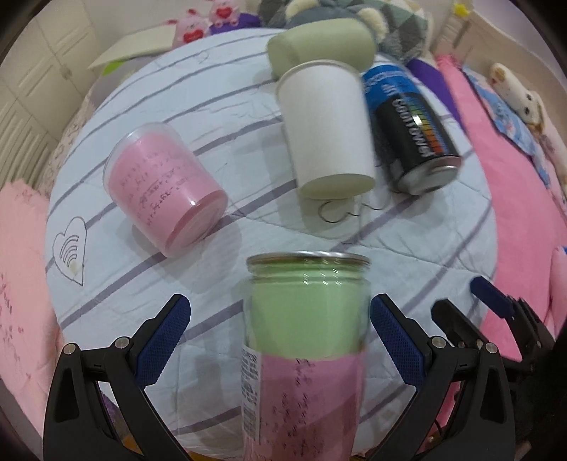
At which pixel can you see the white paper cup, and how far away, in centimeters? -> column 330, row 124, 11.7 cm
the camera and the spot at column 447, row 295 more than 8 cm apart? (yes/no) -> yes
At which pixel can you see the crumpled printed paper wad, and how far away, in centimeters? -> not found
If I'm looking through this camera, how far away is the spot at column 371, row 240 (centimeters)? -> 15.3
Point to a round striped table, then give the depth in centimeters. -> column 170, row 284, 13.9 cm
